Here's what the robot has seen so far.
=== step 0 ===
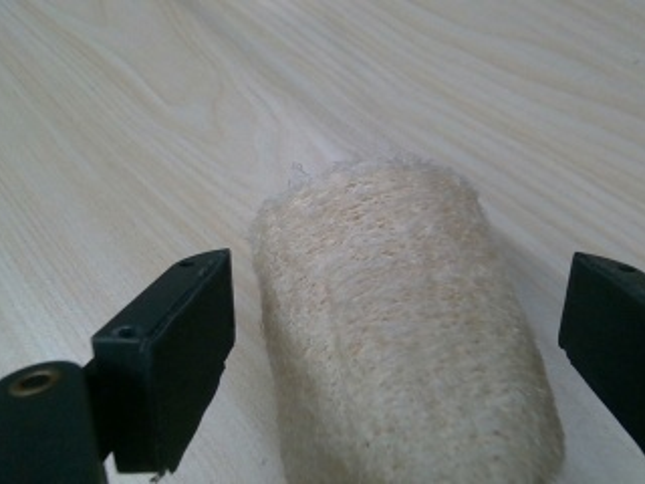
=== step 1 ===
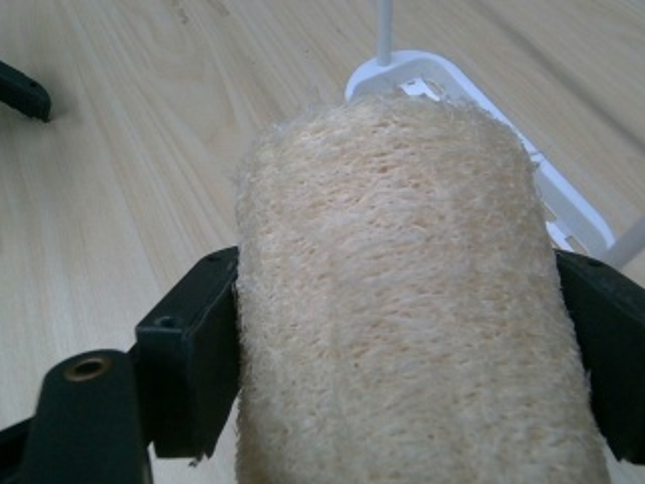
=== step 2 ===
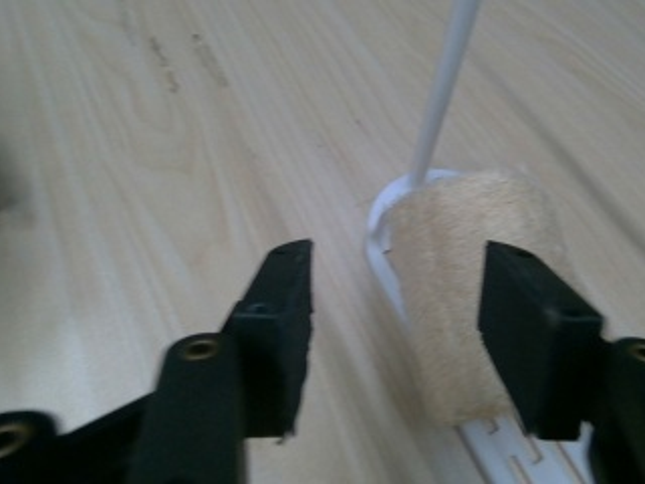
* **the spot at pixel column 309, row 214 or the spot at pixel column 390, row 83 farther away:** The spot at pixel column 390, row 83.
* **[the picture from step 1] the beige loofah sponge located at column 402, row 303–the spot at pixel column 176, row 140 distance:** 216mm.
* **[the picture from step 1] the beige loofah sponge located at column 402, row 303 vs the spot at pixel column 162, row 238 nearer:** The beige loofah sponge located at column 402, row 303.
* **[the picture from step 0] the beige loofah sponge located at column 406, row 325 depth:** 84mm.
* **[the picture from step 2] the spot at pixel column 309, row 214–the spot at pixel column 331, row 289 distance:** 40mm.
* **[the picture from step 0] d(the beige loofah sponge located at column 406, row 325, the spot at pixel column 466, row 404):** 18mm.
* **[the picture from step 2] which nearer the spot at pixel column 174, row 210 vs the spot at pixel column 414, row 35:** The spot at pixel column 174, row 210.
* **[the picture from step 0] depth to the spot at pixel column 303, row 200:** 101mm.
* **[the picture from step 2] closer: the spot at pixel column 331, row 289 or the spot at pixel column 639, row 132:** The spot at pixel column 331, row 289.
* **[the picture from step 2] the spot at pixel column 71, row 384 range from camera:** 176mm.
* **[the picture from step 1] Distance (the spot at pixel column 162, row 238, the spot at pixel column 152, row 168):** 46mm.
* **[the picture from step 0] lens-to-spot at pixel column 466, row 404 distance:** 75mm.
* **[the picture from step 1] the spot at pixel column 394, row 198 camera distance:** 71mm.
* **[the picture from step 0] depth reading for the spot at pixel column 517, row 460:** 70mm.
